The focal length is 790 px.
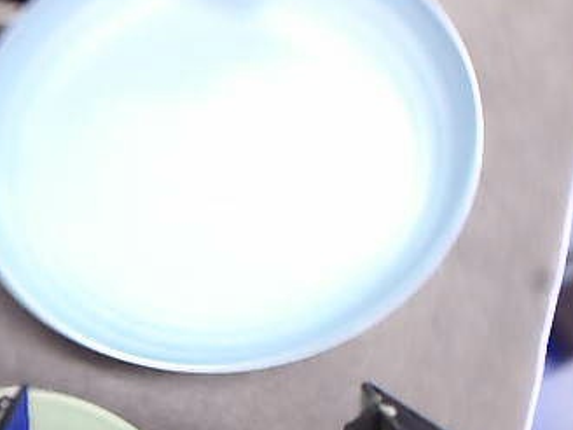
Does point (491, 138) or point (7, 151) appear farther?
point (491, 138)

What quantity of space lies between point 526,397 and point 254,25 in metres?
0.205

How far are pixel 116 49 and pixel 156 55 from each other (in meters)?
0.019

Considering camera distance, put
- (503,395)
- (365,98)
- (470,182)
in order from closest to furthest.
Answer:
1. (503,395)
2. (470,182)
3. (365,98)

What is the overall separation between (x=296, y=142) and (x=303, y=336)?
0.309 ft

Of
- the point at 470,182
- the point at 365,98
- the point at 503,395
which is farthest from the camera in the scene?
the point at 365,98

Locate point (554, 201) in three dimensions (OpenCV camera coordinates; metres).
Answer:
(0.121, -0.006, 0.381)

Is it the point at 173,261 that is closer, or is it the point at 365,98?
the point at 173,261

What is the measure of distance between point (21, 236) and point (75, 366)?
0.064 metres

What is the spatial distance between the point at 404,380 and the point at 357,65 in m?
0.149

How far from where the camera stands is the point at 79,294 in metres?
0.346

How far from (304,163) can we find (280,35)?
0.064 meters

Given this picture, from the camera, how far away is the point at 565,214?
0.378m

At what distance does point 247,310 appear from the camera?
13.57 inches

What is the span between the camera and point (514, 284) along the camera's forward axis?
36.0 cm

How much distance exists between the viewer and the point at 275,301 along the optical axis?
0.346 meters

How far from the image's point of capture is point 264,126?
0.375 meters

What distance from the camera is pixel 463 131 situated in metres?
0.370

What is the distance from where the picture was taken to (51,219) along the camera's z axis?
0.358 metres

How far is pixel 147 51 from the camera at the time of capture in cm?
37.3

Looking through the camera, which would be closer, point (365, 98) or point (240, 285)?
point (240, 285)

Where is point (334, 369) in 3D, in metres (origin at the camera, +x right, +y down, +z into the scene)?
(0.021, 0.066, 0.342)

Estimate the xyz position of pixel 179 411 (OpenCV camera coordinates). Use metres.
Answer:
(-0.046, 0.085, 0.336)
